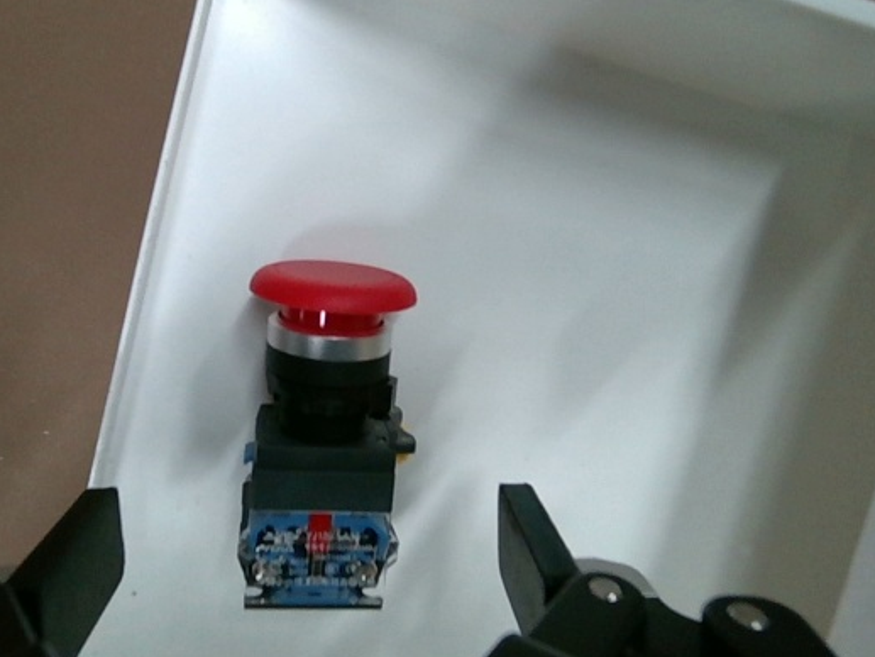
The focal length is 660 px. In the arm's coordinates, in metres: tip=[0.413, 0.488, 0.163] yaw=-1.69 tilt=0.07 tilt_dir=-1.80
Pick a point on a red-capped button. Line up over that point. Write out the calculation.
Red-capped button: at (327, 429)
Where the gripper would land: (309, 498)
Gap right in the picture ≈ 0.004 m
Gap up in the picture ≈ 0.024 m
Picture right, in the arm's axes = (cos(yaw), sin(yaw)) = (cos(-1.69), sin(-1.69)) = (-0.119, -0.993)
Picture up, in the arm's axes = (-sin(yaw), cos(yaw)) = (0.993, -0.119)
Move = gap right · picture right + gap up · picture up = 0.004 · (-0.119, -0.993) + 0.024 · (0.993, -0.119) = (0.023, -0.007) m
Goal = tip + move = (0.413, 0.488) + (0.023, -0.007) = (0.436, 0.481) m
Length of the move = √(0.023² + (-0.007)²) = 0.024 m
Lined up before the move (within 0.02 m)? 0.024 ≥ 0.02, so no
